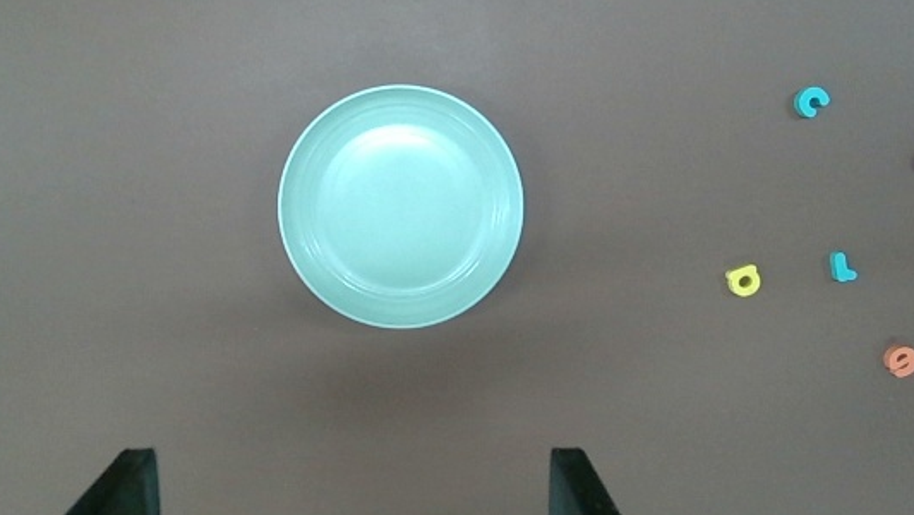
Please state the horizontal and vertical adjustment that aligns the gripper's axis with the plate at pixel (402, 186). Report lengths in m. 0.013 m to the right, then 0.049 m up
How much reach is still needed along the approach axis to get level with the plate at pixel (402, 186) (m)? 0.392 m
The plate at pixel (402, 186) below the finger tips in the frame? no
